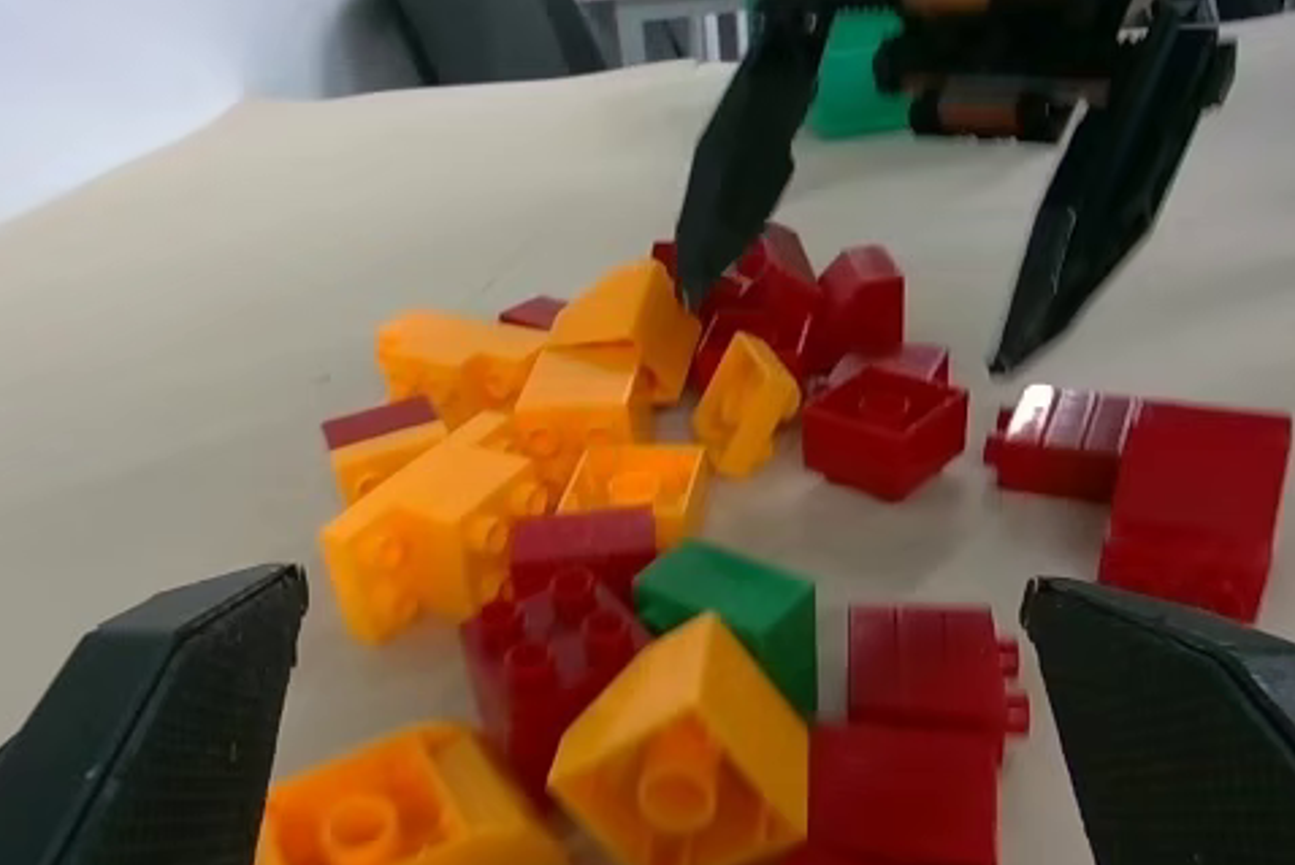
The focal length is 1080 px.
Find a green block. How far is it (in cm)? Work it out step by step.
Location: (732, 595)
Edge pixels: (654, 562), (817, 654)
Size in the image = sqrt((817 - 654)**2 + (654 - 562)**2) = 187 px
Physical size ~ 3.6 cm
Depth = focal length * physical size / size in the image = 1080 * 3.6 / 187 = 20.8 cm
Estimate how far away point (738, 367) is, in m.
0.295
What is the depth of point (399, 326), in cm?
35.5
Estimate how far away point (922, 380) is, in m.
0.273
